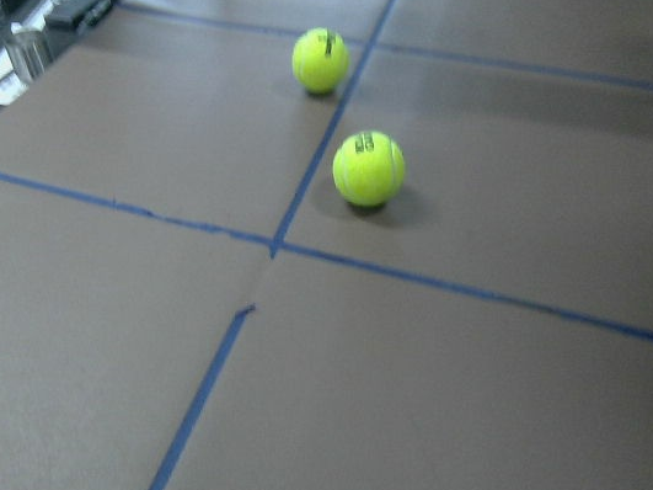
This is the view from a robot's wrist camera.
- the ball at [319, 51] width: 66 millimetres.
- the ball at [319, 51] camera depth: 668 millimetres.
